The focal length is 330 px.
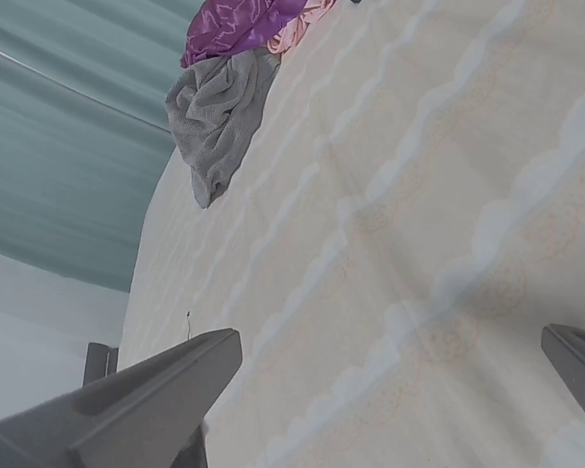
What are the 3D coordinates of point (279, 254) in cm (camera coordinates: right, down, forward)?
(-1.0, 1.6, 26.6)

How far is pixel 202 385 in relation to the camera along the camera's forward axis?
0.285ft

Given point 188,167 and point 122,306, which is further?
point 122,306

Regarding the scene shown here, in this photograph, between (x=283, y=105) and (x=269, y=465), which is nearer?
(x=269, y=465)

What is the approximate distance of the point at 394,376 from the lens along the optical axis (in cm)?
13.9

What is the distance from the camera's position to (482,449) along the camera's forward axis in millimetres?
95

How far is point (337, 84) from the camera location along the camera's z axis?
0.857 feet

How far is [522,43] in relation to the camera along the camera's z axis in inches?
4.34

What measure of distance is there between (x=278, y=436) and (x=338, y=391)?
0.07 metres

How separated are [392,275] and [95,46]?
5.998 ft

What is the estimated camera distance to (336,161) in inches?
8.95

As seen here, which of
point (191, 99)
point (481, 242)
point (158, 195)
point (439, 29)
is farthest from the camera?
point (158, 195)

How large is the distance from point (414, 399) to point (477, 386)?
31 mm

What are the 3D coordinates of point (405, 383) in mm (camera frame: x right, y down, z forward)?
(44, 65, 132)

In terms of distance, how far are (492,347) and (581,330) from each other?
0.03 meters

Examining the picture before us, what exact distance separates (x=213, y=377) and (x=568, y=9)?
0.632 feet

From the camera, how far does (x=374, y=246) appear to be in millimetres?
171

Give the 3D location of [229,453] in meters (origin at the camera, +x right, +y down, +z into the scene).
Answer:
(-0.060, 0.184, 0.267)

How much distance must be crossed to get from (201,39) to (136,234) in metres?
2.15

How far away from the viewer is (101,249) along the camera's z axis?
2424 mm

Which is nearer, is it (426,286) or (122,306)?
(426,286)

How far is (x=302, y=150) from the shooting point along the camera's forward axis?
0.28 metres

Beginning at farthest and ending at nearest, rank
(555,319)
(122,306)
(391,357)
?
1. (122,306)
2. (391,357)
3. (555,319)
